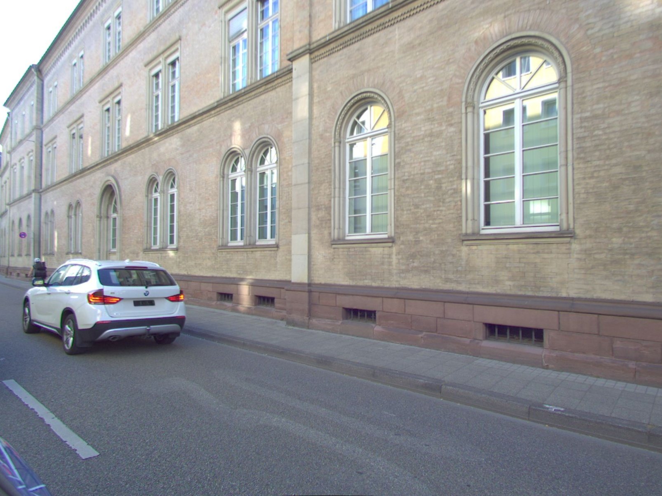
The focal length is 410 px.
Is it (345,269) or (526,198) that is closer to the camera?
(526,198)

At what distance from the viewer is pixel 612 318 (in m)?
4.96

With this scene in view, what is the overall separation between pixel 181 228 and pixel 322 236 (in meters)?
7.02

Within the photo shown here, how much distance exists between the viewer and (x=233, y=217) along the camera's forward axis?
12.0 metres

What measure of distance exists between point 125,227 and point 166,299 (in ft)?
40.4

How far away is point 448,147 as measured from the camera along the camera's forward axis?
6683 millimetres

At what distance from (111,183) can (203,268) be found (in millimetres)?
8716

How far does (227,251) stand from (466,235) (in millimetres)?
7291

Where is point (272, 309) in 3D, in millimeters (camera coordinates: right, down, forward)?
(-1442, 1470, 10097)

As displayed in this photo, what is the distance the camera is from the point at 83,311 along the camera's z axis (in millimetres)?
6117

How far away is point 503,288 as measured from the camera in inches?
237

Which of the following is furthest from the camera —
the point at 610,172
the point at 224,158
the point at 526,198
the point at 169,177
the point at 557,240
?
the point at 169,177

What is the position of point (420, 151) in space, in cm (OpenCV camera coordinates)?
(153, -160, 703)

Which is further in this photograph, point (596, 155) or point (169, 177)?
point (169, 177)

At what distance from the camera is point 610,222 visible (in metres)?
5.15

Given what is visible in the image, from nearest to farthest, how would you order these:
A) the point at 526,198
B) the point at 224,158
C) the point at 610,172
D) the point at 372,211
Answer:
the point at 610,172 < the point at 526,198 < the point at 372,211 < the point at 224,158

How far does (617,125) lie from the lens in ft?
16.8

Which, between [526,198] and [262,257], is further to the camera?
[262,257]

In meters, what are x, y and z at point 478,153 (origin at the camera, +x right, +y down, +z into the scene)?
(2.31, -1.43, 6.47)

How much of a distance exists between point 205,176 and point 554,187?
31.8 ft

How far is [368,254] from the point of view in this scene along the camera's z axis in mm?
7742

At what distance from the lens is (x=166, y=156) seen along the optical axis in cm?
1449

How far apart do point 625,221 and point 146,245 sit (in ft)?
49.4
